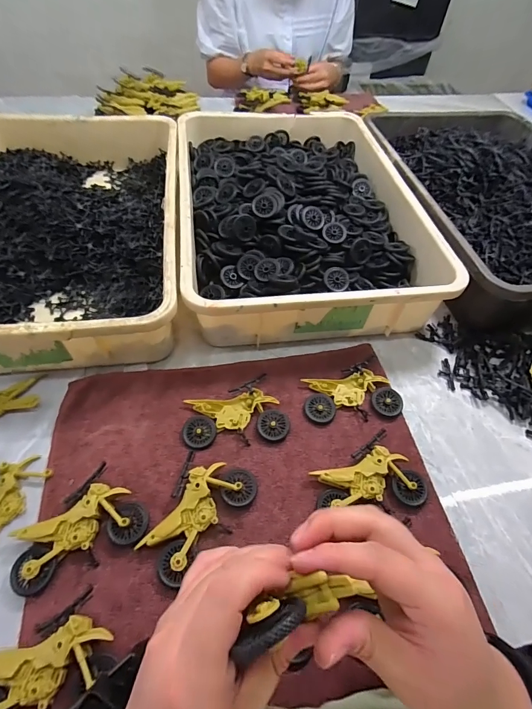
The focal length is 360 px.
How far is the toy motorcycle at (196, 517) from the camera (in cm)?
34.7
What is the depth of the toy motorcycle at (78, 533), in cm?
33.4
